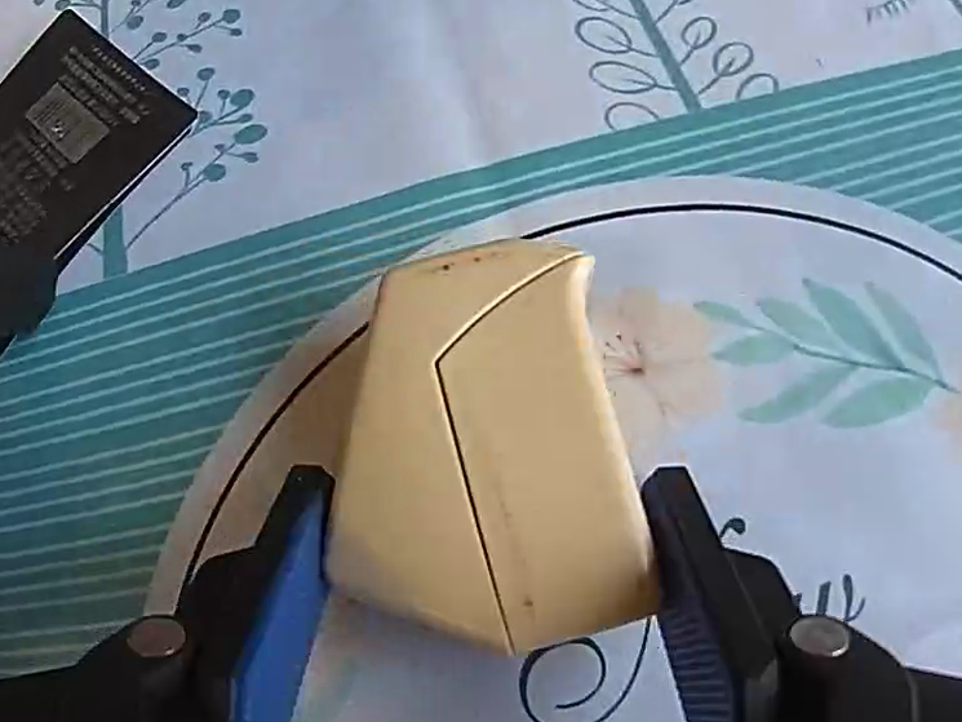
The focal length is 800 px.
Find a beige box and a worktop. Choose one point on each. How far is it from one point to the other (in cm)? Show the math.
Beige box: pixel (488, 442), depth ~ 11.1 cm
Worktop: pixel (901, 80), depth ~ 16.0 cm
Gap across the image ~ 11.5 cm
Depth gap = 16.0 - 11.1 = 4.9 cm
Total distance = sqrt(gap across the image**2 + depth gap**2) = sqrt(11.5**2 + 4.9**2) = 12.5 cm
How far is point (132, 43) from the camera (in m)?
0.191
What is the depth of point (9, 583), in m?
0.133
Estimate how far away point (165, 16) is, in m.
0.193
